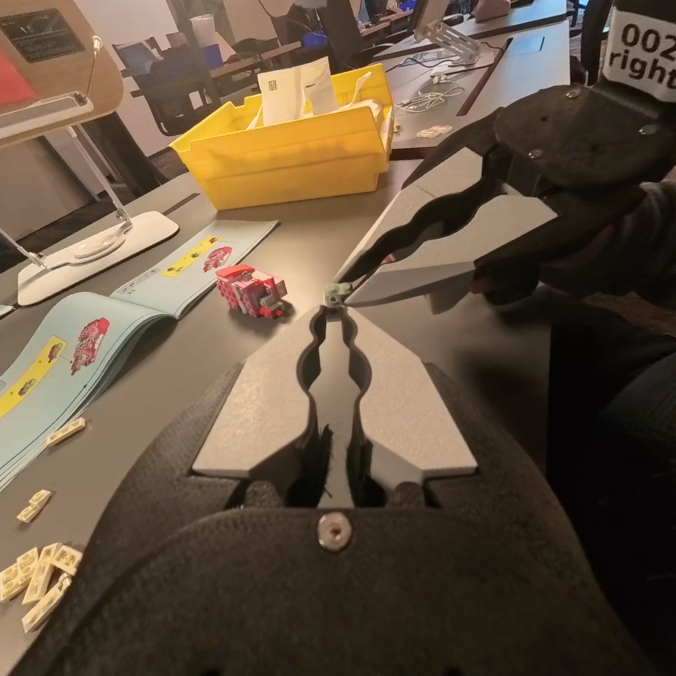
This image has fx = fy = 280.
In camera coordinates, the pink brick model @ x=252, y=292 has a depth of 24.9 cm.
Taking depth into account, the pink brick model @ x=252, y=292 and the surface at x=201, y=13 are 593.2 cm apart.
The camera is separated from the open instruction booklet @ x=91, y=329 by 26.3 cm.
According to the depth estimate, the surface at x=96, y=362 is 24.2 cm from the camera.
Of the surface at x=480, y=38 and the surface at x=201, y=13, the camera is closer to the surface at x=480, y=38.
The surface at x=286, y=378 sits 8.9 cm from the camera.
